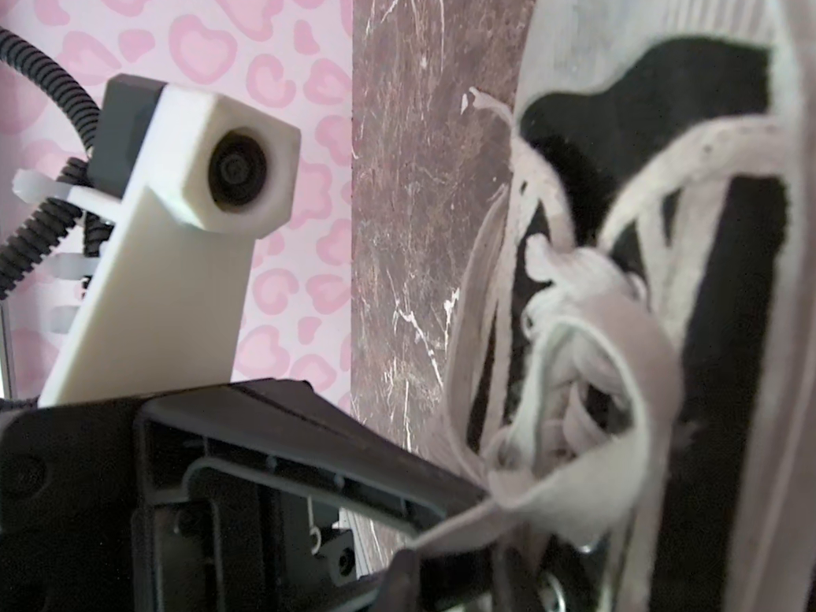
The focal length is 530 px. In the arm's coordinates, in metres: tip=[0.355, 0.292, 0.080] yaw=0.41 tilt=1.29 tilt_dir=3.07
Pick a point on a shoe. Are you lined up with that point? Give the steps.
Shoe: at (711, 266)
Going straight down, the gripper lands at: (746, 520)
Offset right in the image ≈ 0.032 m, after correcting for the viewing angle (in raw pixels, the point is left of the landing spot)
Offset up in the image ≈ 0.051 m
Image right, in the arm's axes = (cos(yaw), sin(yaw)) = (cos(0.41), sin(0.41)) = (0.917, 0.399)
Image up, in the arm's axes = (-sin(yaw), cos(yaw)) = (-0.399, 0.917)
Move = offset right * image right + offset up * image up = 0.032 * (0.917, 0.399) + 0.051 * (-0.399, 0.917) = (0.009, 0.060) m
Goal = tip + move = (0.355, 0.292) + (0.009, 0.060) = (0.364, 0.352) m
Distance to move = sqrt(0.009^2 + 0.060^2) = 0.061 m
Lined up (within 0.02 m)? 0.061 >= 0.02, so no
